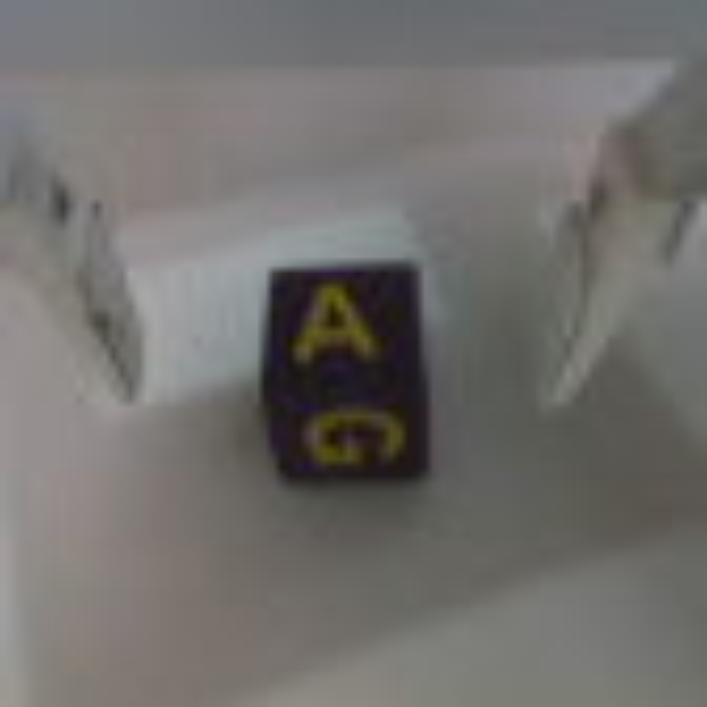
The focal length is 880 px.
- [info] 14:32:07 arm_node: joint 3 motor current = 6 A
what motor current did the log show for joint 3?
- 6 A
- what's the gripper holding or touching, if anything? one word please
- nothing
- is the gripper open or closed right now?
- the gripper is open.
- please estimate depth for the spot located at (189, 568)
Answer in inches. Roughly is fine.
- 7 inches
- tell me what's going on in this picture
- a dark purple cube with yellow letters on it sits on a pale surface, with an a and a g showing. two light-coloured gripper fingers are spread apart on either side of it. the picture is pretty blurry and there are soft shadows on the surface.
